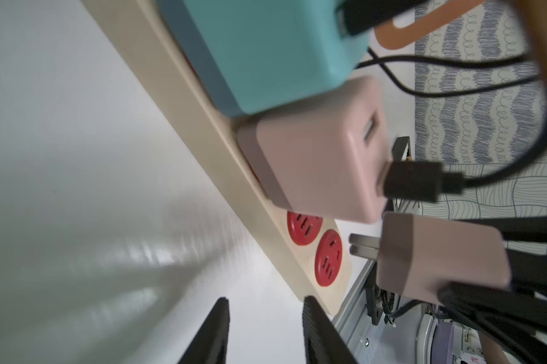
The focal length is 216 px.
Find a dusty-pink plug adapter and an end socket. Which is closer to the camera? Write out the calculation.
Dusty-pink plug adapter: pixel (429, 252), depth ≈ 9.3 cm
End socket: pixel (329, 257), depth ≈ 14.7 cm
Compare the depths: 9.3 < 14.7
Closer to the camera: dusty-pink plug adapter
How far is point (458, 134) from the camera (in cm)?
49.6
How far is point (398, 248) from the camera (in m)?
0.100
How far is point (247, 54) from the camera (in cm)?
5.4
